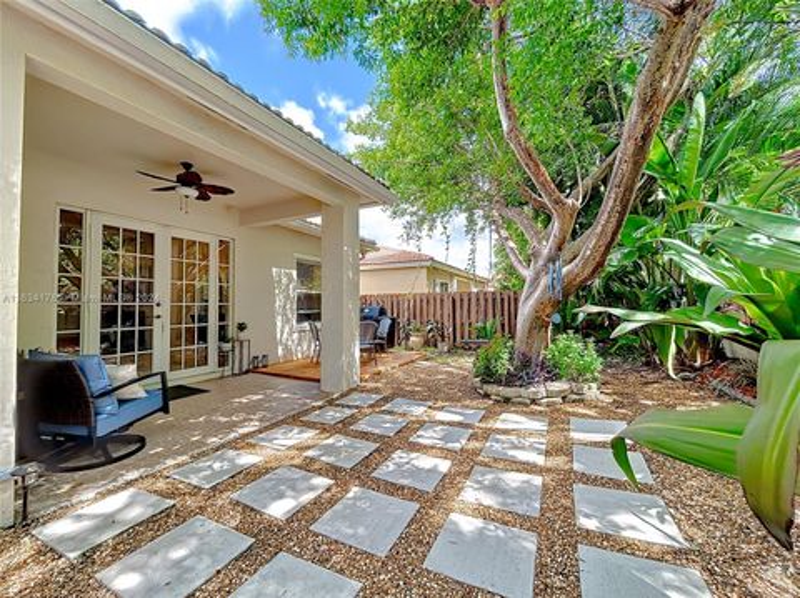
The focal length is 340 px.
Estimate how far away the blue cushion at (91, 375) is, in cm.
282.1
